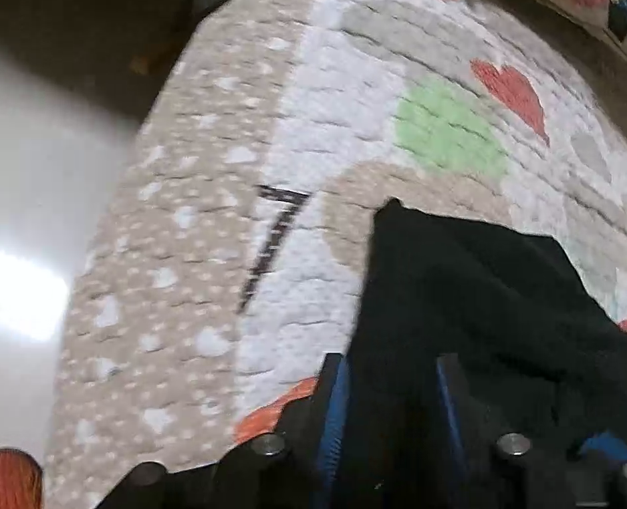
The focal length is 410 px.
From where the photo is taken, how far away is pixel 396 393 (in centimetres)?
13.8

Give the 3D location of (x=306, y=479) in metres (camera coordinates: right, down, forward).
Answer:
(-0.003, 0.043, 0.071)

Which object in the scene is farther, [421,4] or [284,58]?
[421,4]

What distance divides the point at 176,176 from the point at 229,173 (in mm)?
30

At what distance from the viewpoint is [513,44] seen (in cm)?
32.7

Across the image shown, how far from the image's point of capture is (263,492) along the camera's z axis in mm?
68

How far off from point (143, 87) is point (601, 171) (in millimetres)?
624

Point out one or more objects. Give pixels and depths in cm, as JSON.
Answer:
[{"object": "heart-patterned quilt", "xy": [408, 89], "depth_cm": 24.7}]

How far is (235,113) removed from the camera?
0.698 feet

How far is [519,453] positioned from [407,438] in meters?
0.07

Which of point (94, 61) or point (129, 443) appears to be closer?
point (129, 443)

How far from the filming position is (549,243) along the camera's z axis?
0.23m

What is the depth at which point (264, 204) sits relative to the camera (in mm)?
190

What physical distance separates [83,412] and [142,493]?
11.3cm

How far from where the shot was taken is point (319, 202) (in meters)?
0.20

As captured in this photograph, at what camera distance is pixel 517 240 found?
0.693ft

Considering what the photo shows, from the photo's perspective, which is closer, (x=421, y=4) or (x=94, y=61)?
(x=421, y=4)

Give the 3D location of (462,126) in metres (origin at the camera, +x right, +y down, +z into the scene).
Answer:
(0.099, -0.088, 0.257)
